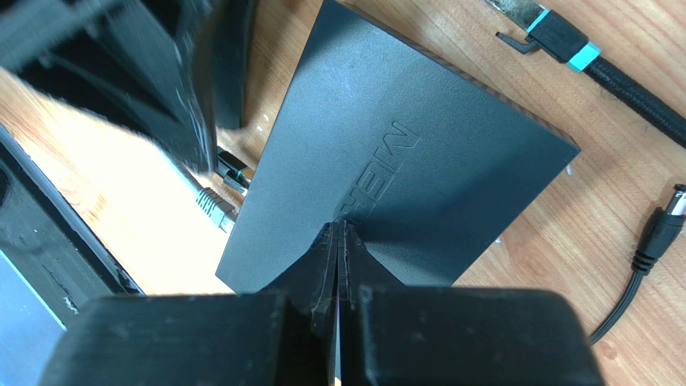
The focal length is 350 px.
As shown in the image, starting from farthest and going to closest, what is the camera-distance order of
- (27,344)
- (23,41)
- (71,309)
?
(27,344), (71,309), (23,41)

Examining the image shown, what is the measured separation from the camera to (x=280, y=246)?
0.548 feet

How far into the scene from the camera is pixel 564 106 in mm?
124

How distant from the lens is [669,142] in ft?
0.377

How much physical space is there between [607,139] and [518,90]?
0.115ft

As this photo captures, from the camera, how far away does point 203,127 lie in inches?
5.63

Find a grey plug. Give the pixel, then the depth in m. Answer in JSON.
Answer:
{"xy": [213, 202], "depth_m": 0.199}

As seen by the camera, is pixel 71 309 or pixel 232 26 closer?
pixel 232 26

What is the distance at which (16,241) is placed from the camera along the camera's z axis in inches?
13.75

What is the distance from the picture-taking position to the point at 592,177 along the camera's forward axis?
5.02 inches

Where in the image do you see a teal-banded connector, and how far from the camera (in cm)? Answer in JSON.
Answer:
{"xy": [556, 36], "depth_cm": 11.4}

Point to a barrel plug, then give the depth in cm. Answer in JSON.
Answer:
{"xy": [660, 229], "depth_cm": 11.7}

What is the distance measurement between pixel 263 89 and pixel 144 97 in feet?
0.196

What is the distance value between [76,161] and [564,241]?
328mm

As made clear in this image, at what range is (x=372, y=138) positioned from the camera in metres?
0.131

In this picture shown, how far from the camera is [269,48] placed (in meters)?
0.167

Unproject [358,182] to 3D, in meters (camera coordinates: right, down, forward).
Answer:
(0.008, -0.004, 0.140)

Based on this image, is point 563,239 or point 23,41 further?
point 563,239

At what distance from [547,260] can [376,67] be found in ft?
0.349

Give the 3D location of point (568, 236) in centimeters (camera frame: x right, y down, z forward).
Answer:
(9.2, 1.8, 13.8)
